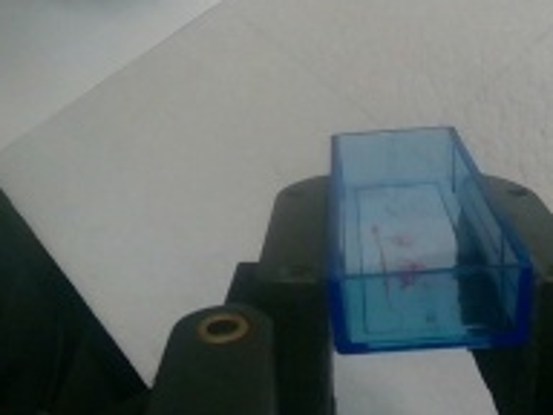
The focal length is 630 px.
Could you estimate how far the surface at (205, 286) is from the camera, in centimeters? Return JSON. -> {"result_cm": 19.4}
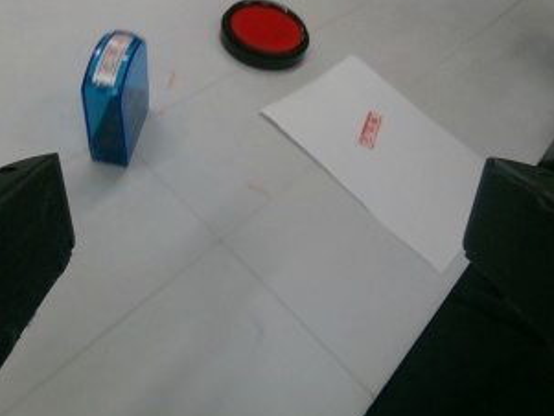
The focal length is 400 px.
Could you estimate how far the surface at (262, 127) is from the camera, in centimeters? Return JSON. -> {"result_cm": 26.5}
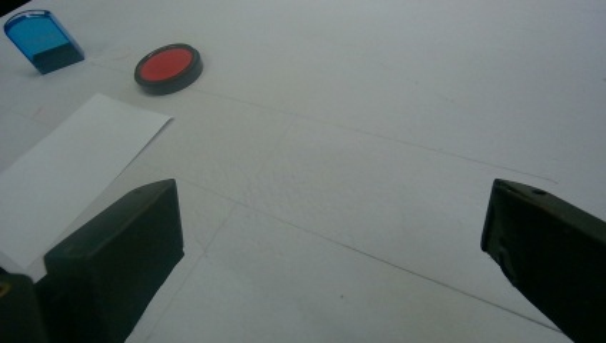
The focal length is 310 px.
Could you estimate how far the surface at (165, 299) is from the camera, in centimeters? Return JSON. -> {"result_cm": 18.4}
